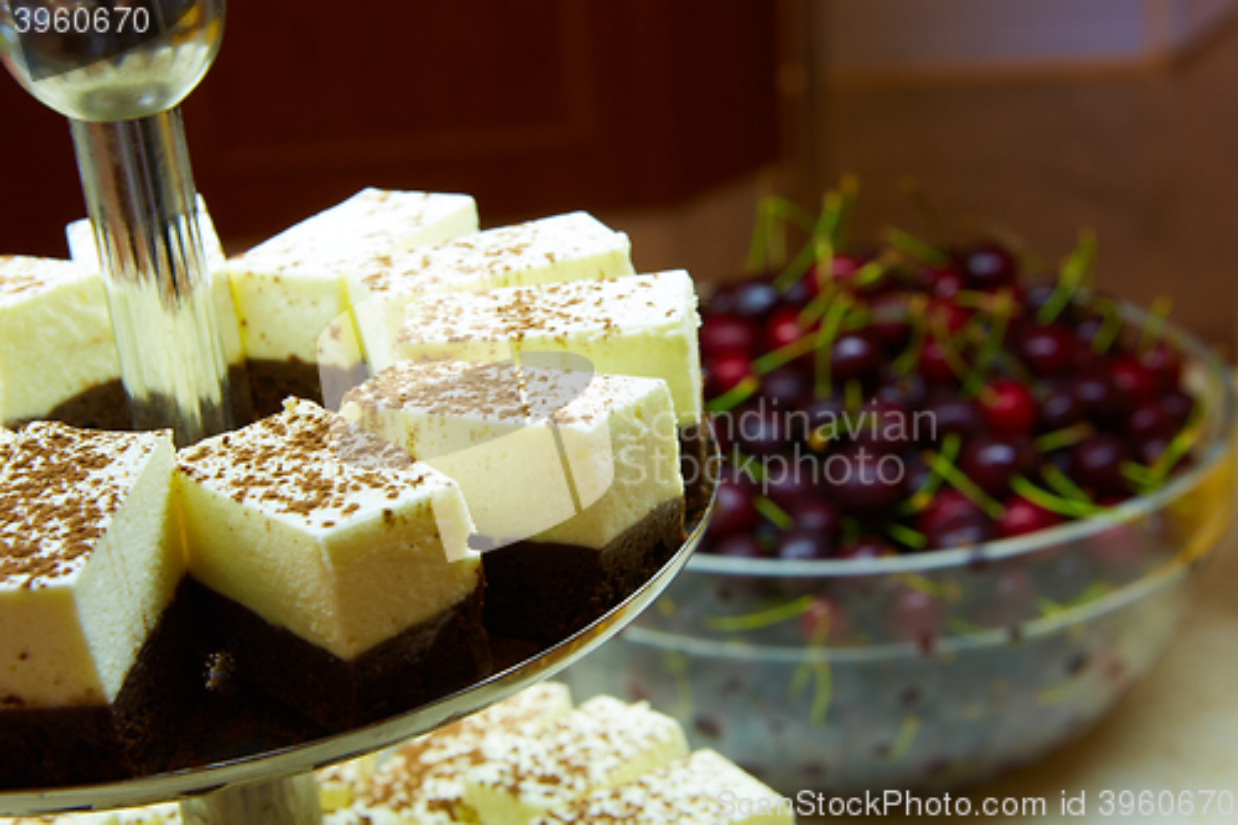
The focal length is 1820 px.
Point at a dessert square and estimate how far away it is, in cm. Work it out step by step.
Location: (543, 479)
Edges: (397, 362), (657, 568)
Size in the image = sqrt((657 - 397)^2 + (568 - 362)^2) = 332 px
Real size ≈ 5.9 cm
Distance from the camera = focal length * real size / size in the image = 1820 * 5.9 / 332 = 32.3 cm
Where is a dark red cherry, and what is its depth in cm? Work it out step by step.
Location: (865, 481)
Edges: (825, 471), (904, 489)
Size in the image = sqrt((904 - 825)^2 + (489 - 471)^2) = 81 px
Real size ≈ 2.3 cm
Distance from the camera = focal length * real size / size in the image = 1820 * 2.3 / 81 = 51.7 cm
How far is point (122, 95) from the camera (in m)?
0.30
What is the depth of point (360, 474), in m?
0.31
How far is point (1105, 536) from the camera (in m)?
0.51
